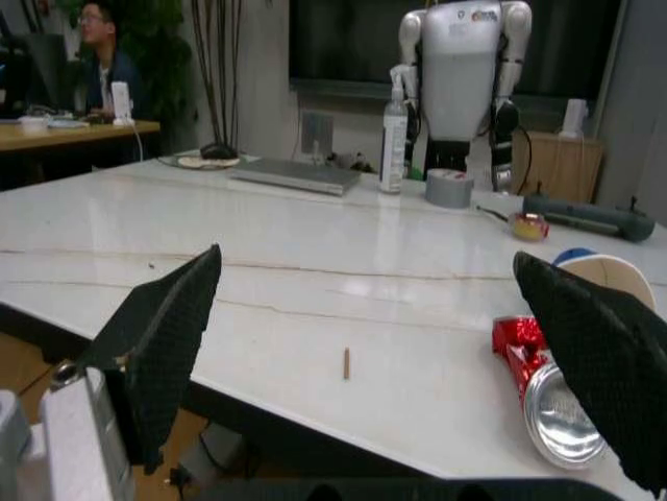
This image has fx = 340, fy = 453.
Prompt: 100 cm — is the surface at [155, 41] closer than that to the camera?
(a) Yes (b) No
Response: (b)

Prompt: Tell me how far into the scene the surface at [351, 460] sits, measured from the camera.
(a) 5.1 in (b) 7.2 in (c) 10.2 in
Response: (c)

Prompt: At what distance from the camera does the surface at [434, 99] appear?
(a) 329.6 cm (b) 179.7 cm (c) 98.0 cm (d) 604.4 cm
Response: (c)

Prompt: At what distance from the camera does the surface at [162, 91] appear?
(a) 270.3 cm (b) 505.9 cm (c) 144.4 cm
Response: (a)

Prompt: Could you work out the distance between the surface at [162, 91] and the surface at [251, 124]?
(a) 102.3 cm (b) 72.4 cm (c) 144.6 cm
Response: (b)

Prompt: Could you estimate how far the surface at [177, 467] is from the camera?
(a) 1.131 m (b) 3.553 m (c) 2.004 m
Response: (a)

